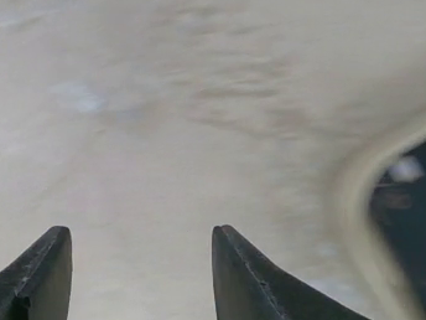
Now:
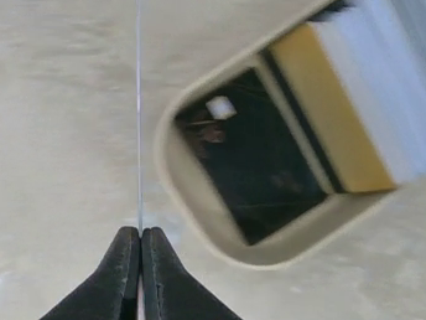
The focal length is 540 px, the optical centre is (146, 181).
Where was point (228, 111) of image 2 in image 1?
[416, 172]
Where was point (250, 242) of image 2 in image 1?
out of view
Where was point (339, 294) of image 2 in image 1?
out of view
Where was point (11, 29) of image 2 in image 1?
[172, 65]
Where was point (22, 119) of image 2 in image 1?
[178, 166]
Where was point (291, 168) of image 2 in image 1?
out of view
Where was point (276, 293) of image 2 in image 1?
out of view
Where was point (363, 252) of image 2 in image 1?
out of view
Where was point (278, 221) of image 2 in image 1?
out of view
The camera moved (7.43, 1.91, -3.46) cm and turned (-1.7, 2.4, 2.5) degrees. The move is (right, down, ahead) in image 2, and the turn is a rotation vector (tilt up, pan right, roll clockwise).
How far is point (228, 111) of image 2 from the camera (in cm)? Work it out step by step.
Match in image 1: (416, 172)
Lens distortion: small
Corrected for the turn = (416, 172) rotated by (1.7, -2.4, -2.5) degrees = (388, 145)
Disparity in x = 388 − 228 = 160 px
Pixels from centre = 388 − 146 = 242 px
Depth = (focal length × move right − pixels from centre × move ahead) / disparity = (540 × 7.43 − 242 × (-3.46)) / 160 = (4012.2 − (-837.32)) / 160 = 4849.52 / 160 = 30.3 cm
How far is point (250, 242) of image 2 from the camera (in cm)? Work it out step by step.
Match in image 1: out of view, so can't triangulate
Estimated depth ≈ 30.5 cm
